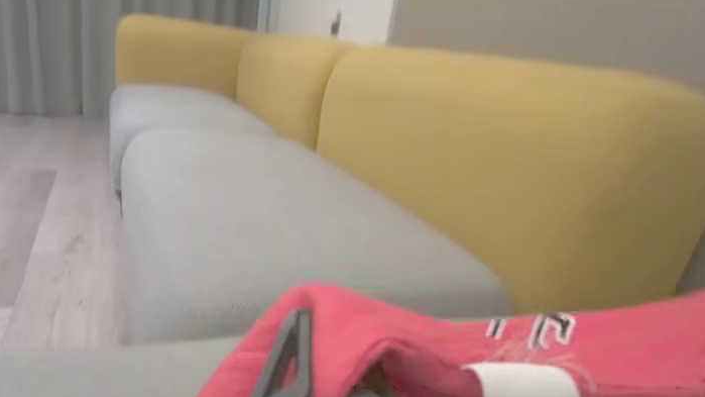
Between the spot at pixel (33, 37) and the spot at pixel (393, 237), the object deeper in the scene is the spot at pixel (33, 37).
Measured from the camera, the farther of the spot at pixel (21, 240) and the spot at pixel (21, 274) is the spot at pixel (21, 240).
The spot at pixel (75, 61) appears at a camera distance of 324 centimetres.
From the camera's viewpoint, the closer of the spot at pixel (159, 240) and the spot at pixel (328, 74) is the spot at pixel (159, 240).
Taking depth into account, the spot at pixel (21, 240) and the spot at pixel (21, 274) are 23 centimetres apart.
